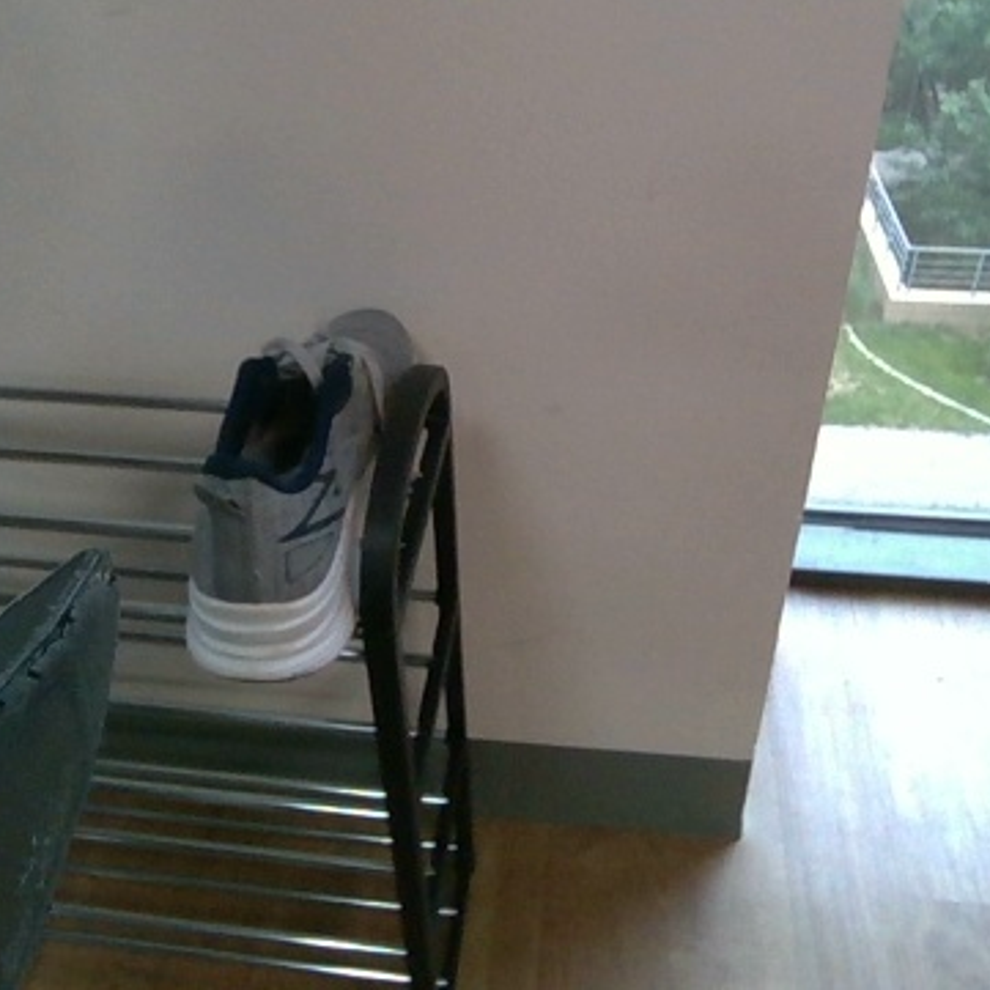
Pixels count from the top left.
left or right the sneaker at pixel (283, 481)	left
the sneaker at pixel (283, 481) distance along gripper axis	13.2 inches
